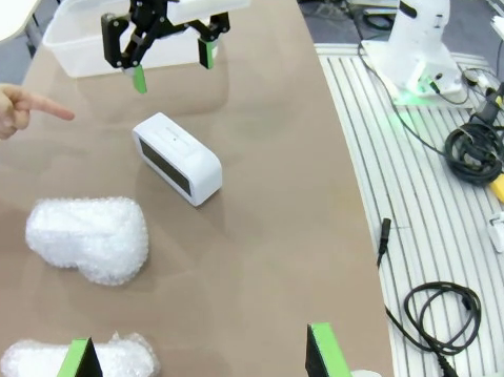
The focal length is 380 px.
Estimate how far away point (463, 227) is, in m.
0.604
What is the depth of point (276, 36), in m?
0.683
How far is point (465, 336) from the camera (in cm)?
51.1
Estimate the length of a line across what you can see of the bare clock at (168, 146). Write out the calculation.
Physical size ≈ 14.2 cm
Endpoints: (141, 122), (216, 191)
Size in pixels = √((216 - 141)² + (191 - 122)²) = 102 px
